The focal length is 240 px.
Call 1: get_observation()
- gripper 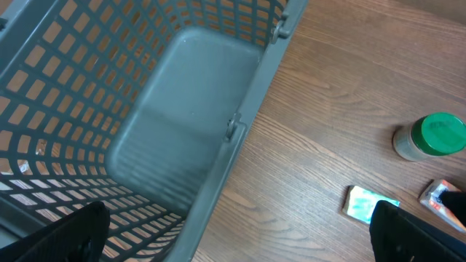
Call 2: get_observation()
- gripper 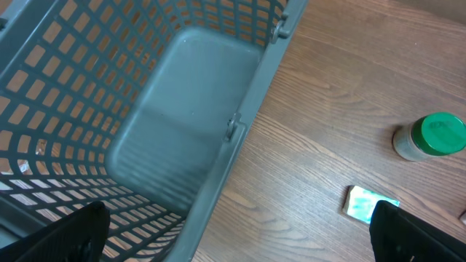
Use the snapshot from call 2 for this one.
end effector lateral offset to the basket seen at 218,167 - 11 millimeters left
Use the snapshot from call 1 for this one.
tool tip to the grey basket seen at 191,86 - 418 millimeters
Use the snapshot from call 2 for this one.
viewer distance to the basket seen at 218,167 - 184 millimeters
